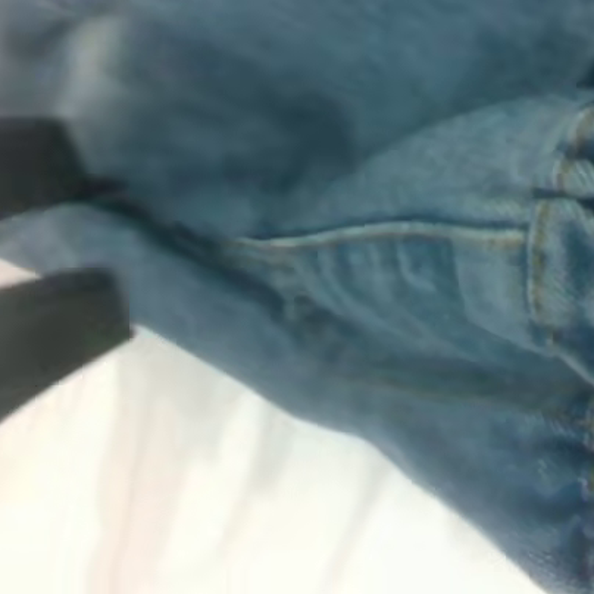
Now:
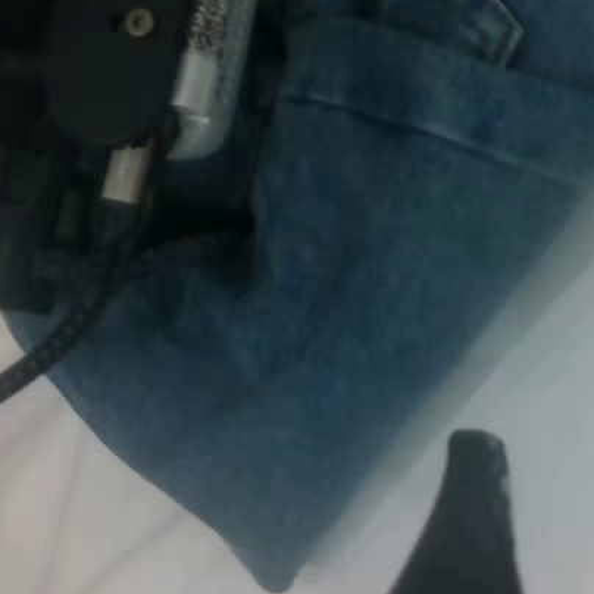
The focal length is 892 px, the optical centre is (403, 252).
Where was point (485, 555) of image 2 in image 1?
on the gripper
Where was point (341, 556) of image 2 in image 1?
out of view
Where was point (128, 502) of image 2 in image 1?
out of view
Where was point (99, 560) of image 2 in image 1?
out of view
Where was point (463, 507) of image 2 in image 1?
on the gripper
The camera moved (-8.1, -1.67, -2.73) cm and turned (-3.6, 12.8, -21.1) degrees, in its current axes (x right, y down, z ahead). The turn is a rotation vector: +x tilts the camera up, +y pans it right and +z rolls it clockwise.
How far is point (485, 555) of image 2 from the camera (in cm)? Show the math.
In image 1: it moves with the camera, so can't triangulate
Depth ≈ 9.2 cm
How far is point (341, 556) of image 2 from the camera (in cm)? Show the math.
In image 1: out of view, so can't triangulate
Depth ≈ 30.4 cm
